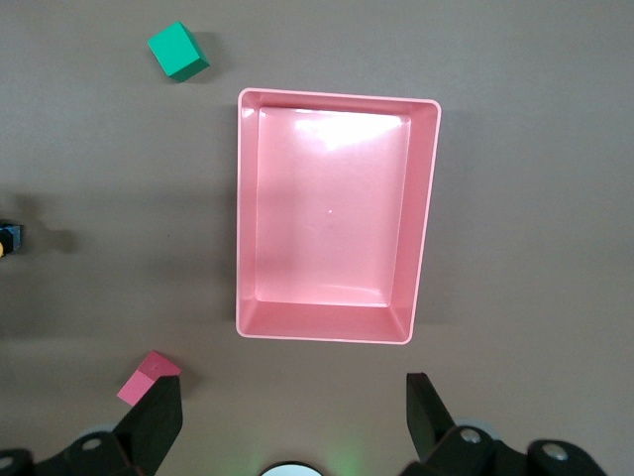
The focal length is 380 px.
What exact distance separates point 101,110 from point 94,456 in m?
0.565

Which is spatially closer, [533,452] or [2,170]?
[533,452]

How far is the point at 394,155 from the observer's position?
0.560 metres

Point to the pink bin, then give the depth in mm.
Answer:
[420, 227], 501 mm

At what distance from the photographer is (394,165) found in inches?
22.21

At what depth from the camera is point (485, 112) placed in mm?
547

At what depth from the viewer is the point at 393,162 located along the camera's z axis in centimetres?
56.3

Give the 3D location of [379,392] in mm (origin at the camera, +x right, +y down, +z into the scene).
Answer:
(104, 264, 661)

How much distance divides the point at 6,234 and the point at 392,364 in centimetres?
61.6

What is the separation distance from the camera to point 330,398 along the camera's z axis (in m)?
0.663

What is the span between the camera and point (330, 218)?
584 mm

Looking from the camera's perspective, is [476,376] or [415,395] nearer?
[415,395]

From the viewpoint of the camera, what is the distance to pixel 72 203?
0.575 meters

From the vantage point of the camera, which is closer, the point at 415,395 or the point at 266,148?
the point at 415,395

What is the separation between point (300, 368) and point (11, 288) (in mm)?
484

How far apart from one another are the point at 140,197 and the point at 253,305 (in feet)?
0.772

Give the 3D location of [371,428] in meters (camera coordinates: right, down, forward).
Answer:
(0.094, 0.337, 0.680)

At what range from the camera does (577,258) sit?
0.603 metres
